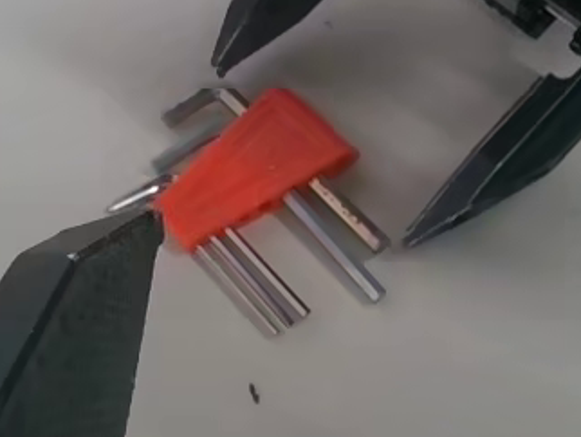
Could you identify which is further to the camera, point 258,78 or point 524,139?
point 258,78

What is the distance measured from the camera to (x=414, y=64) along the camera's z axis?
0.655ft

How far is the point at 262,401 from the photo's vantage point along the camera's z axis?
153mm

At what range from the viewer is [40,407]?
0.222 feet

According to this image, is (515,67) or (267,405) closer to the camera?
(267,405)

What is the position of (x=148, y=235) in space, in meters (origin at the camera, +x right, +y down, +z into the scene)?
(-0.019, 0.002, 0.099)

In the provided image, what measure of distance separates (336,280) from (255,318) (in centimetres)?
2.1

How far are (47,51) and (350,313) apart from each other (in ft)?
0.370

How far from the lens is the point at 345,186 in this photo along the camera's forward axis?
0.597 feet

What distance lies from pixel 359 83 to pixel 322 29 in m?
0.023

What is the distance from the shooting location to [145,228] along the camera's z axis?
9.8cm

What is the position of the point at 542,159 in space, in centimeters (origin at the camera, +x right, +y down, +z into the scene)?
(5.7, -1.3, 15.8)

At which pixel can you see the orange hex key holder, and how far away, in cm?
[253, 167], 17.6 cm

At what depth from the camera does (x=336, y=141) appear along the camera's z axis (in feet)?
0.586

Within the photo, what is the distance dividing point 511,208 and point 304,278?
55mm

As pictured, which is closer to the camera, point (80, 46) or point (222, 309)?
point (222, 309)

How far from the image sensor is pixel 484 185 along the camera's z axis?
15.9 centimetres

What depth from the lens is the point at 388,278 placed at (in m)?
0.167
